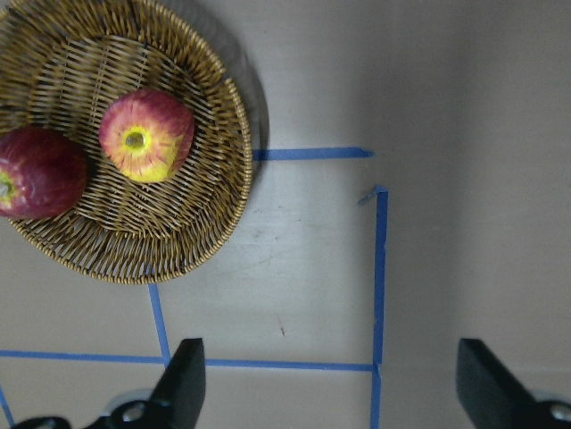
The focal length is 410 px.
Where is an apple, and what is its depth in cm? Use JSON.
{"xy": [147, 127], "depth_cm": 30.5}
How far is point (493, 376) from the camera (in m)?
0.119
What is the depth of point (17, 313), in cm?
47.5
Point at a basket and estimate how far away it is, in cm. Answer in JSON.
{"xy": [72, 54], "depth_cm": 35.2}
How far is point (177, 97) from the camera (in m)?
0.360
